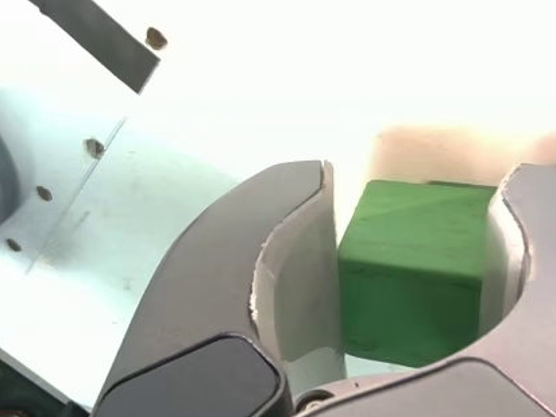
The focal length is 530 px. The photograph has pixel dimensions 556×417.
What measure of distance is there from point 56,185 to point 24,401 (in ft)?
4.13

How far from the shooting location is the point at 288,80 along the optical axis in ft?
0.56

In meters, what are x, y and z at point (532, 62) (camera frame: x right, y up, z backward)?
(0.068, 0.039, -0.134)

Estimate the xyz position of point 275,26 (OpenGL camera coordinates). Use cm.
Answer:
(0.0, 5.5, -16.0)

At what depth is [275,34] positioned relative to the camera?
162mm

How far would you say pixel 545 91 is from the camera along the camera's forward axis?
0.14 meters

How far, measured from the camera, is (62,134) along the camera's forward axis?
0.23 metres

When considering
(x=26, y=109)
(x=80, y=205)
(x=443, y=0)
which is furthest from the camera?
(x=80, y=205)

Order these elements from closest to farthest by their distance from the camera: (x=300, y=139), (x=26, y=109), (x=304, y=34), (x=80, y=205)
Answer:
1. (x=304, y=34)
2. (x=300, y=139)
3. (x=26, y=109)
4. (x=80, y=205)

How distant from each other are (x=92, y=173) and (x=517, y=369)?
0.21 m

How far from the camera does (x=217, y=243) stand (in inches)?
3.60

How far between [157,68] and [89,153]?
60mm

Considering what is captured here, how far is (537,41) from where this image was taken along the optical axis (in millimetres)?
131

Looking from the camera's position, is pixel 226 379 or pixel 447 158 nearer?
pixel 226 379

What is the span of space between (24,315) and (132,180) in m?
0.17

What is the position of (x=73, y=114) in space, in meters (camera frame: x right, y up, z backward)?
(-0.081, 0.037, -0.219)

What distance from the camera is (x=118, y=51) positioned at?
0.19 meters

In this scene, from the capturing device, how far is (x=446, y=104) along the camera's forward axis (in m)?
0.15

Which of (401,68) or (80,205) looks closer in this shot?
(401,68)

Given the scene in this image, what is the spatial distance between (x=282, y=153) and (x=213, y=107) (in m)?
0.03

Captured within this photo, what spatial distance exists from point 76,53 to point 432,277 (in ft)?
0.51

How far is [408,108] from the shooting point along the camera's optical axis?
0.16 meters
